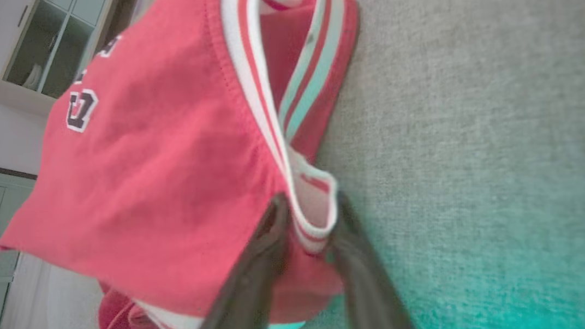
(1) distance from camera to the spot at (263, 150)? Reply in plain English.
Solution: Its depth is about 10 cm.
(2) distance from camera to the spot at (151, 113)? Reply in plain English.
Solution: Its depth is about 11 cm.
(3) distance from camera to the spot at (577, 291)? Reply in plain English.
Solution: Its depth is about 6 cm.
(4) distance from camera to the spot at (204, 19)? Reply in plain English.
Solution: Its depth is about 10 cm.
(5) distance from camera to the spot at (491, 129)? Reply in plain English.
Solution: Its depth is about 8 cm.
